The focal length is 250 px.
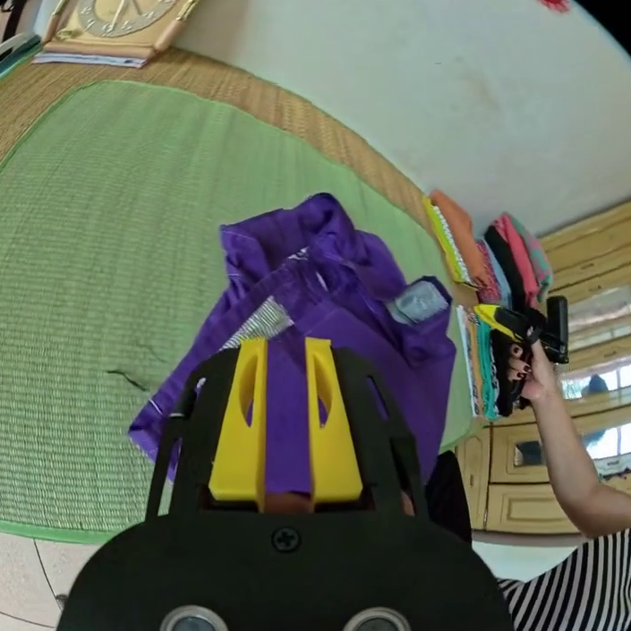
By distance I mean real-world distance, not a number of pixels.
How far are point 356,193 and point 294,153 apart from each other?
179 millimetres

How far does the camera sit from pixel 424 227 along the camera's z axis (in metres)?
0.846

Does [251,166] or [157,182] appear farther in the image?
[251,166]

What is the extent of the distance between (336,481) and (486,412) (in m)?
0.835

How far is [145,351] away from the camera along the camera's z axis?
21.6 cm

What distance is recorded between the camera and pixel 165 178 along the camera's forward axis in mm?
280

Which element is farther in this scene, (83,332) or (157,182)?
(157,182)

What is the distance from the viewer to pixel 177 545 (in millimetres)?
34

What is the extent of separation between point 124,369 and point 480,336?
0.886 meters

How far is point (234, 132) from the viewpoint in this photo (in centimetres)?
38.8

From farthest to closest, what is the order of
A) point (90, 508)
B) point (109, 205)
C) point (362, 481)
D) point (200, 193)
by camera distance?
point (200, 193)
point (109, 205)
point (90, 508)
point (362, 481)

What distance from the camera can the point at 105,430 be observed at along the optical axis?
0.538ft

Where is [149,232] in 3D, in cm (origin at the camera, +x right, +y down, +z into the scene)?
(-19.2, -10.5, 25.0)

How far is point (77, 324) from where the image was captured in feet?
0.573

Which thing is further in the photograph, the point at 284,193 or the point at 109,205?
the point at 284,193

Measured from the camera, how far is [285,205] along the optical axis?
0.406 meters

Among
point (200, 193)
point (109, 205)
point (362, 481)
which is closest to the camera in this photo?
point (362, 481)

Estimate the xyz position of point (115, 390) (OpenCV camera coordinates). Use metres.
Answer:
(-0.191, 0.066, 0.183)

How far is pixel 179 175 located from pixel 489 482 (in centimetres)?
194.7

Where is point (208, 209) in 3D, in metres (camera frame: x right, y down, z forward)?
(-0.142, -0.148, 0.311)

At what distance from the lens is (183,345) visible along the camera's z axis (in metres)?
0.244

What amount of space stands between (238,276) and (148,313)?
112mm

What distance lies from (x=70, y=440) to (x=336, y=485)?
248 millimetres
